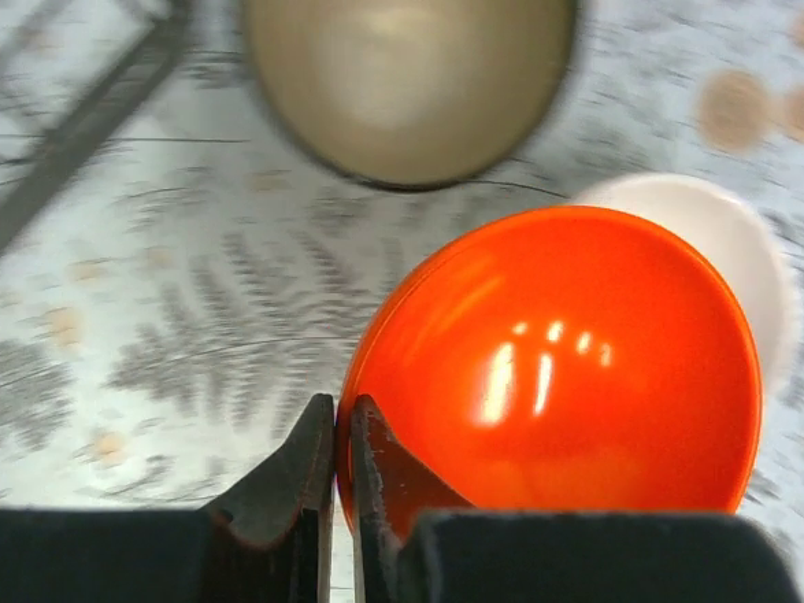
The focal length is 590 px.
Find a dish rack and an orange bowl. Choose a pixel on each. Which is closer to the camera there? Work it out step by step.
Dish rack: pixel (121, 88), depth: about 25.2 cm
Orange bowl: pixel (556, 369), depth: about 17.0 cm
Depths: 17.0 < 25.2
Closer: orange bowl
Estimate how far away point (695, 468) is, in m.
0.16
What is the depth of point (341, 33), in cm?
26.0
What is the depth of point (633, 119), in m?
0.28
